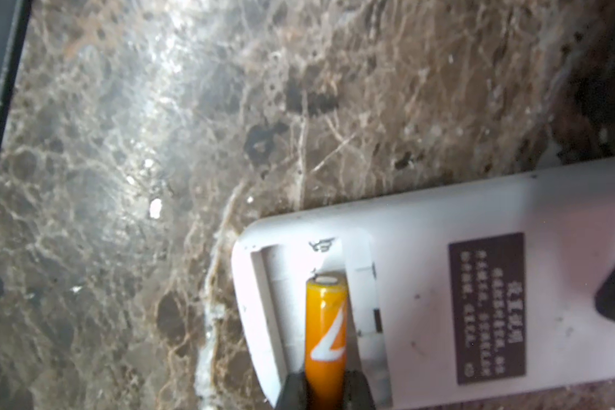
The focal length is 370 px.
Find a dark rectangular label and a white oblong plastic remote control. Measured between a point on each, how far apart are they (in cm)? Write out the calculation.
Dark rectangular label: pixel (488, 306), depth ≈ 8.9 cm
White oblong plastic remote control: pixel (563, 240), depth ≈ 8.5 cm
Offset across the image ≈ 2.2 cm
Depth offset = 8.9 − 8.5 = 0.4 cm
Straight-line distance = √(offset across the image² + depth offset²) = √(2.2² + 0.4²) = 2.2 cm
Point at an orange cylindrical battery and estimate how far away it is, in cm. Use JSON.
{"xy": [326, 333], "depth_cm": 8.6}
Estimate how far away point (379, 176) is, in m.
0.100
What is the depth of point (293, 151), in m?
0.098
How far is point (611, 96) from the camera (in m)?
0.088
